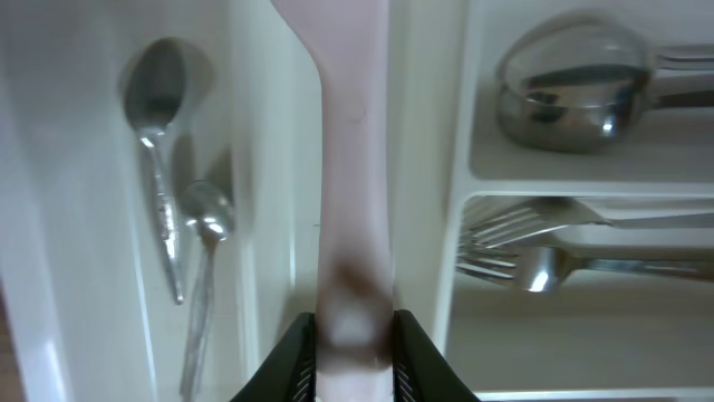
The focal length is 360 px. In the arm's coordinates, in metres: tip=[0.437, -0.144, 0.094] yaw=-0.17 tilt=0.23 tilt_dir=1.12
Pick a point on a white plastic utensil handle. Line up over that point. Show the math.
White plastic utensil handle: pixel (353, 364)
Going straight down, the gripper lands at: (355, 330)
Gap right in the image ≈ -0.001 m
Gap up in the image ≈ -0.006 m
Image right, in the arm's axes = (cos(yaw), sin(yaw)) = (cos(-0.17), sin(-0.17)) = (0.986, -0.169)
Image up, in the arm's axes = (-sin(yaw), cos(yaw)) = (0.169, 0.986)
Move = gap right × image right + gap up × image up = -0.001 × (0.986, -0.169) + (-0.006) × (0.169, 0.986) = (-0.002, -0.006) m
Target = tip + move = (0.437, -0.144) + (-0.002, -0.006) = (0.435, -0.150) m
Distance to move = √((-0.002)² + (-0.006)²) = 0.006 m
Lined up to begin with (within 0.02 m)? 0.006 < 0.02, so yes
